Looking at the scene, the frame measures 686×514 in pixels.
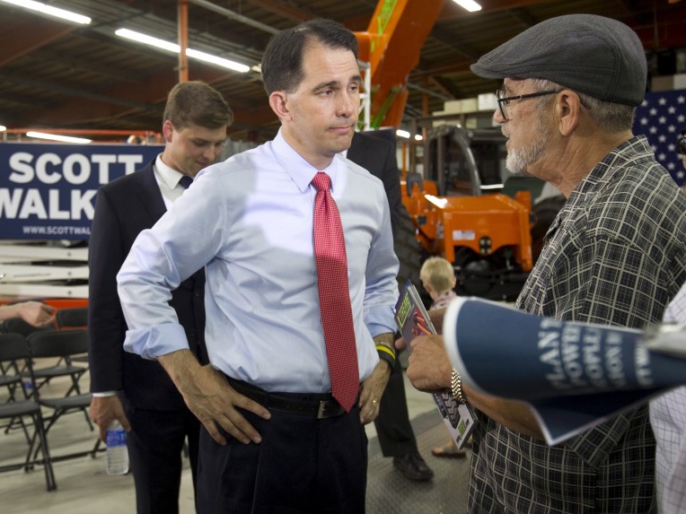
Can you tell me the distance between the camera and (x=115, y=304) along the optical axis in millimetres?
2217

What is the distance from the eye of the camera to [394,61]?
6.96m

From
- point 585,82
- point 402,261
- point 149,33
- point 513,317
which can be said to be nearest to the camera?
point 513,317

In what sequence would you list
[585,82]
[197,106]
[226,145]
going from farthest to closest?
1. [226,145]
2. [197,106]
3. [585,82]

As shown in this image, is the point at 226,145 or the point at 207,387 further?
the point at 226,145

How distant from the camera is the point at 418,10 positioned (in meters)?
6.58

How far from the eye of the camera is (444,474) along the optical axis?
3.95m

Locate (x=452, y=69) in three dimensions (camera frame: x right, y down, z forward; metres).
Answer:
(2.79, -4.81, 17.31)

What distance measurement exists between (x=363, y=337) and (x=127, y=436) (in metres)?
0.99

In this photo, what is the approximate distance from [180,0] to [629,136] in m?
11.6

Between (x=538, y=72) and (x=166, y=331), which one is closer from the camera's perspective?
(x=538, y=72)

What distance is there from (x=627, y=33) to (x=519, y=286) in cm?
694

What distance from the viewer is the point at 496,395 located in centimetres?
55

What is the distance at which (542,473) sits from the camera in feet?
3.99

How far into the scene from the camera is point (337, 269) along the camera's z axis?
156cm

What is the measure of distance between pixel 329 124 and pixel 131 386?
114 cm

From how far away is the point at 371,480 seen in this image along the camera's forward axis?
12.6ft

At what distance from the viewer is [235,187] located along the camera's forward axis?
1562mm

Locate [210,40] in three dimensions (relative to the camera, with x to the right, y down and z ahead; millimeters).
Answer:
(-2784, -4548, 14211)

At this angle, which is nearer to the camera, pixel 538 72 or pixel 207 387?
pixel 538 72

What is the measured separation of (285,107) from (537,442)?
95 centimetres

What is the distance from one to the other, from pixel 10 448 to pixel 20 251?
6.73ft

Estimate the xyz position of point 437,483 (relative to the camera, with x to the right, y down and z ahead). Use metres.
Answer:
(0.53, 1.27, 3.79)
